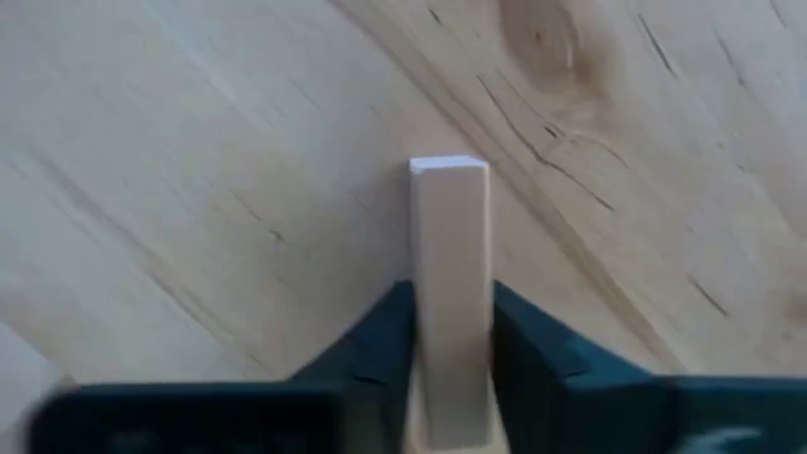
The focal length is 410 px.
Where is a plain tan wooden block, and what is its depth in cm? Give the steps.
Position in the image: (449, 177)
Edges: (418, 303), (491, 301)
Size in the image = sqrt((491 - 418)**2 + (303 - 301)**2) = 73 px
Real size ~ 1.5 cm
Distance from the camera = focal length * real size / size in the image = 410 * 1.5 / 73 = 8.4 cm
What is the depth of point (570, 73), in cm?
9.6
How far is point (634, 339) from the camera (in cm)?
11.1
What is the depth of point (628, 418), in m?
0.045
